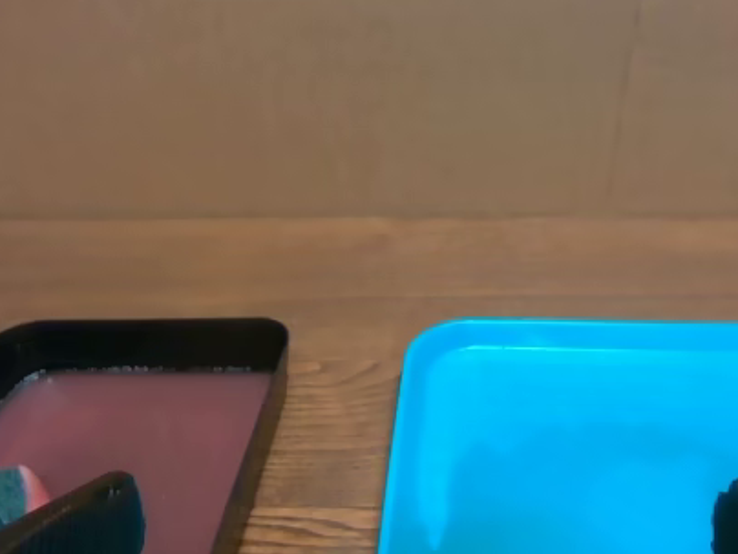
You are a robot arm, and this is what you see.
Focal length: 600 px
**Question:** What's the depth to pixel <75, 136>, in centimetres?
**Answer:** 63.4 cm

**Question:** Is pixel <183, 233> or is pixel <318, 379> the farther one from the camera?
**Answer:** pixel <183, 233>

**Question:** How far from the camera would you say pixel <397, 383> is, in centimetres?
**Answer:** 38.2 cm

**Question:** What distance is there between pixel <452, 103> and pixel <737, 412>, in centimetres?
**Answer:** 37.2 cm

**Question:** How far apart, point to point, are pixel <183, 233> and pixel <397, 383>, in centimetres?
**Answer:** 33.3 cm

